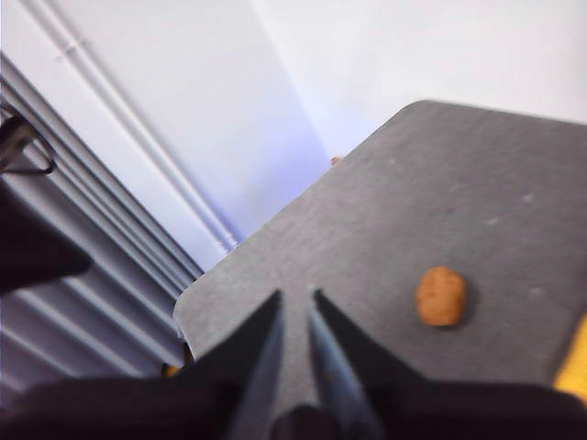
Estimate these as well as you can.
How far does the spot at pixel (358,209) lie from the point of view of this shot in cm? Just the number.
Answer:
83.0
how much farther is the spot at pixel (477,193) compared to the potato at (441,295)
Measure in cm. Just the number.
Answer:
17.5
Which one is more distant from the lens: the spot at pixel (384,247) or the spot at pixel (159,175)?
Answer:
spot at pixel (159,175)
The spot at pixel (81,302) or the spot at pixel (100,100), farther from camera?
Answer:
spot at pixel (81,302)
